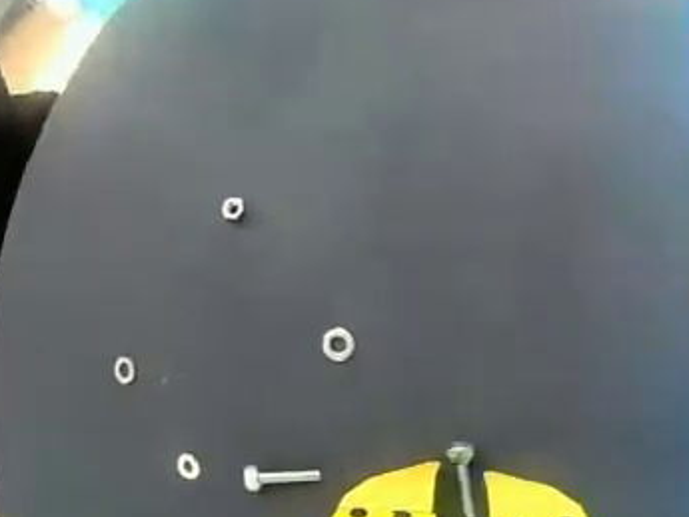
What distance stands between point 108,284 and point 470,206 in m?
0.141

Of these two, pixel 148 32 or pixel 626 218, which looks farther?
pixel 148 32

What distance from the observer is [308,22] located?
0.167 metres

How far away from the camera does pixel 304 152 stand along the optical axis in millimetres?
149

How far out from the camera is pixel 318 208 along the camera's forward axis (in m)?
0.142

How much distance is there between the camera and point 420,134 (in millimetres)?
143

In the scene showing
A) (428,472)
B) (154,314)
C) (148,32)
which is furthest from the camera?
(148,32)

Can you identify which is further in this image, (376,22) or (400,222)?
(376,22)

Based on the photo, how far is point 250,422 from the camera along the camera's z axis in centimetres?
12.8

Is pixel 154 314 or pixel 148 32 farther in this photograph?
pixel 148 32

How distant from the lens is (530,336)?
12.0cm

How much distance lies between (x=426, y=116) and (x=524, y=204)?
0.048m

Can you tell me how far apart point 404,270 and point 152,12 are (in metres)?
0.203

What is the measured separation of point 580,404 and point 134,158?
194 millimetres

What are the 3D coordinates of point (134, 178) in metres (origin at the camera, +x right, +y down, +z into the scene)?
(-0.091, -0.032, 0.161)

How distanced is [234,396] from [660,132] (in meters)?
0.187

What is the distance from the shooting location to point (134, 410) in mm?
137

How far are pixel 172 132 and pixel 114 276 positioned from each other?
0.061 metres

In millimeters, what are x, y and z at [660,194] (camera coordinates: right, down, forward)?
(114, -25, 123)

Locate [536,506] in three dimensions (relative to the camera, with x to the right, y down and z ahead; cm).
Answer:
(3.9, 5.6, 7.6)

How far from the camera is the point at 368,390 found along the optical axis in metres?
0.124

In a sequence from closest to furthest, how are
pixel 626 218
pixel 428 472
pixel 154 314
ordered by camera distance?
pixel 428 472, pixel 626 218, pixel 154 314

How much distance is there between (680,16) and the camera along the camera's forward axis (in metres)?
0.143
